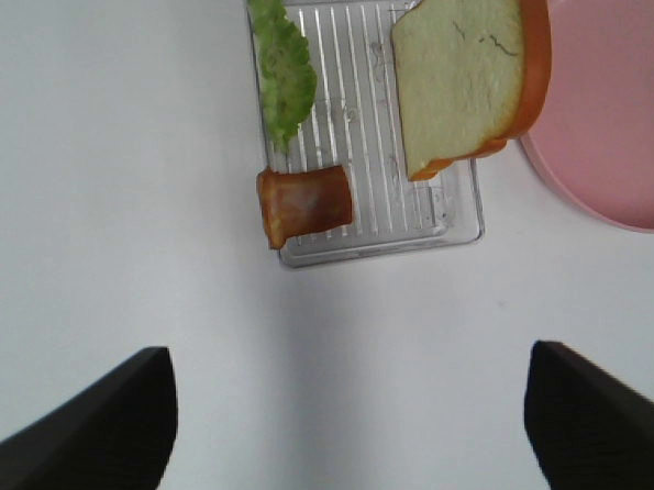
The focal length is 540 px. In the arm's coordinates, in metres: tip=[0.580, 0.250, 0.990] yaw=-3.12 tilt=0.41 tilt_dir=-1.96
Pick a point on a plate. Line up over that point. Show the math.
Plate: pixel (613, 140)
Going straight down, the gripper lands at: (278, 287)
Error right in the image ~ 0.254 m
Error up in the image ~ 0.114 m
Image right, in the arm's axes = (cos(yaw), sin(yaw)) = (cos(-3.12), sin(-3.12)) = (-1.000, -0.022)
Image up, in the arm's axes = (-sin(yaw), cos(yaw)) = (0.022, -1.000)
Move = error right * image right + error up * image up = 0.254 * (-1.000, -0.022) + 0.114 * (0.022, -1.000) = (-0.251, -0.120) m
Goal = tip + move = (0.580, 0.250) + (-0.251, -0.120) = (0.329, 0.130) m
Length of the move = sqrt((-0.251)**2 + (-0.120)**2) = 0.278 m
Lined up before moving (within 0.02 m)? 0.278 >= 0.02, so no
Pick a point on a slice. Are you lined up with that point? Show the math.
Slice: pixel (473, 57)
Going straight down, the gripper lands at: (278, 287)
Error right in the image ~ 0.100 m
Error up in the image ~ 0.136 m
Image right, in the arm's axes = (cos(yaw), sin(yaw)) = (cos(-3.12), sin(-3.12)) = (-1.000, -0.022)
Image up, in the arm's axes = (-sin(yaw), cos(yaw)) = (0.022, -1.000)
Move = error right * image right + error up * image up = 0.100 * (-1.000, -0.022) + 0.136 * (0.022, -1.000) = (-0.097, -0.138) m
Goal = tip + move = (0.580, 0.250) + (-0.097, -0.138) = (0.483, 0.112) m
Length of the move = sqrt((-0.097)**2 + (-0.138)**2) = 0.169 m
Lined up (within 0.02 m)? 0.169 >= 0.02, so no
